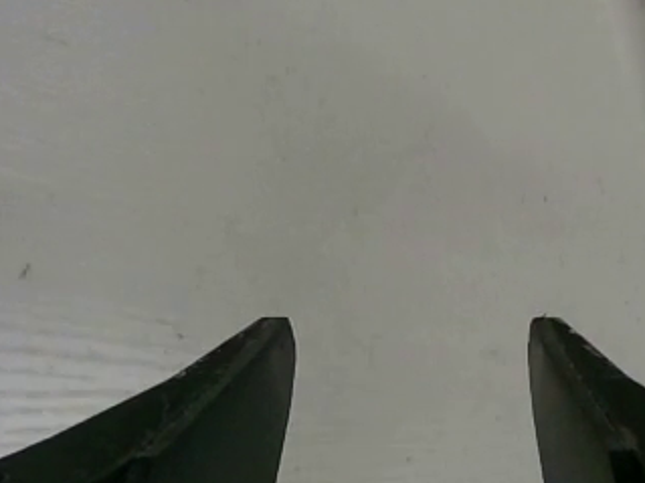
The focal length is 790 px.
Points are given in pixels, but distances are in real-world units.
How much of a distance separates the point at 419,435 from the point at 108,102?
177 mm

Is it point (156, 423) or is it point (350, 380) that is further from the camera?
point (350, 380)

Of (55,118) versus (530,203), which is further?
(530,203)

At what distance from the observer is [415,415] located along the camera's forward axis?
32.8cm

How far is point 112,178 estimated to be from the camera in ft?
0.92

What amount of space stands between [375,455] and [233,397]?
20.7 centimetres

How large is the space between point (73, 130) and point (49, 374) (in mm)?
83

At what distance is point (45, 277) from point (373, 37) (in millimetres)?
210

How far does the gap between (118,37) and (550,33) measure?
0.32m

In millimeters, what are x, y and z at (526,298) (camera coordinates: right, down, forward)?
(107, 30, 403)

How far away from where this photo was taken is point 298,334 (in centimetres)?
30.5

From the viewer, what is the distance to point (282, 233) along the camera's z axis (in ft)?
1.04

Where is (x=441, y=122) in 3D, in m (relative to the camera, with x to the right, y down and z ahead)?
(0.062, -0.062, 0.407)

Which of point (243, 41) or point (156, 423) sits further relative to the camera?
point (243, 41)

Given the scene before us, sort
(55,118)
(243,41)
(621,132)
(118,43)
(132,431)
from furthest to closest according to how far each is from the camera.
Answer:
(621,132) → (243,41) → (118,43) → (55,118) → (132,431)

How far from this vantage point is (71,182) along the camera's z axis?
0.27 meters

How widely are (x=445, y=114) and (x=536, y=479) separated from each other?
19.0 centimetres

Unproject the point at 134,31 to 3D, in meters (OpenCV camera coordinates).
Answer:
(-0.069, -0.078, 0.305)

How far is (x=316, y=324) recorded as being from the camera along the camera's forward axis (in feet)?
1.02

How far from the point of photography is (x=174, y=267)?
283mm

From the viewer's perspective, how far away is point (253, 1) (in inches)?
13.76

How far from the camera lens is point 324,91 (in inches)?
14.13

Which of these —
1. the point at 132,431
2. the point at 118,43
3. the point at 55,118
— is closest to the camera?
the point at 132,431
